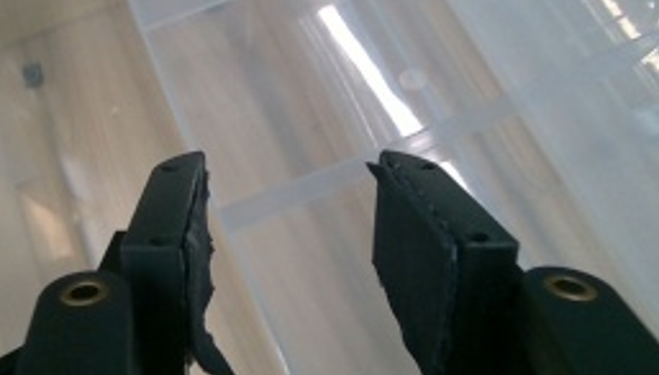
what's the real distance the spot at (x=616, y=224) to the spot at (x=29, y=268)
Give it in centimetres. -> 31.5
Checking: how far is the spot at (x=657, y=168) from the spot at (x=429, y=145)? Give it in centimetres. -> 12.5
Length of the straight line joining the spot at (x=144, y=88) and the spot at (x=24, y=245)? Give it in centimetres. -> 11.1
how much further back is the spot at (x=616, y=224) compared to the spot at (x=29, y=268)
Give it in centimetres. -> 4.5
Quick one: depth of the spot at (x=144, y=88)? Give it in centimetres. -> 31.7
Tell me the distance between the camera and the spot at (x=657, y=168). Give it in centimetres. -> 33.7
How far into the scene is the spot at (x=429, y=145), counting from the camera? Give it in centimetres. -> 32.6
